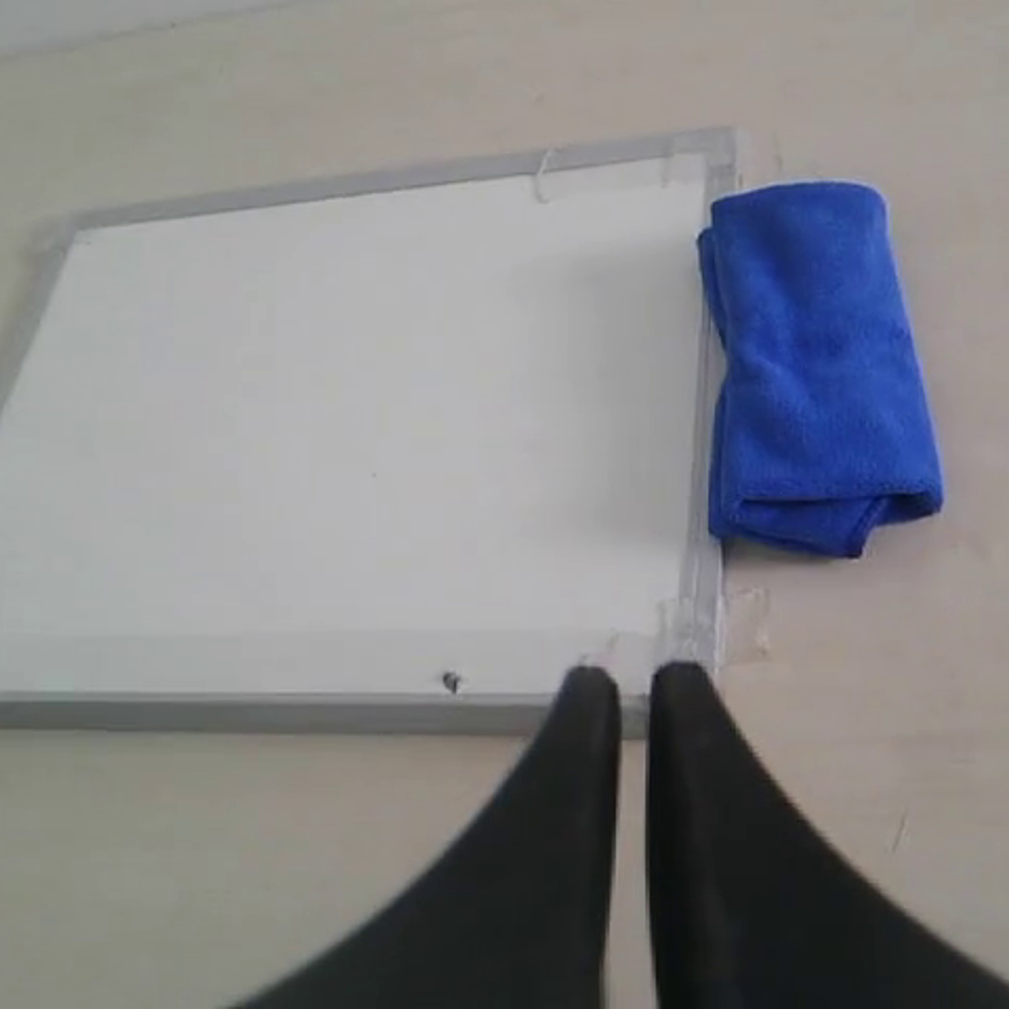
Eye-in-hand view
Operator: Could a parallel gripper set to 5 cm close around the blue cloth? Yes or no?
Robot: no
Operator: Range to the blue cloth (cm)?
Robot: 41.5
